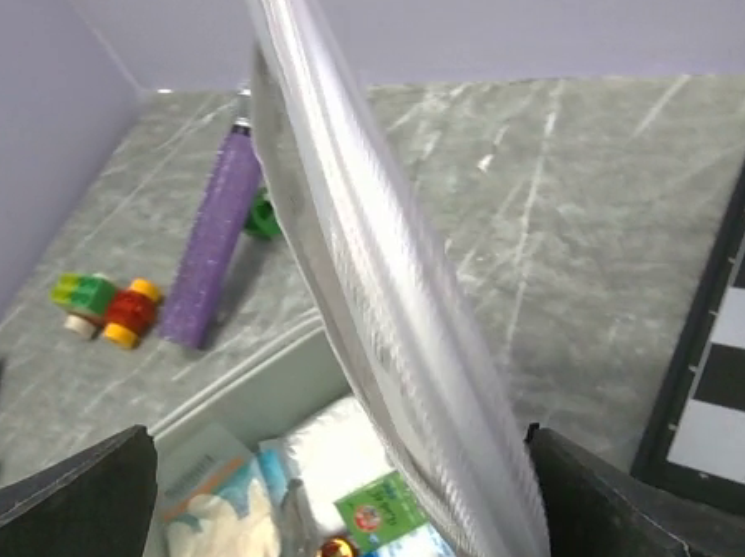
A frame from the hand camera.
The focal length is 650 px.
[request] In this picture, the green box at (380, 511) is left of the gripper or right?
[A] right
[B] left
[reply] [A] right
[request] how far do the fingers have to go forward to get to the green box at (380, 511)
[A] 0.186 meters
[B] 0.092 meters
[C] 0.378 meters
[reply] [B] 0.092 meters
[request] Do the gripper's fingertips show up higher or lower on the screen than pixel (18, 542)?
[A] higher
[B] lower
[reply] [A] higher
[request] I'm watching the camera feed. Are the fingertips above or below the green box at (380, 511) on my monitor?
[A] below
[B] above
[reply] [B] above
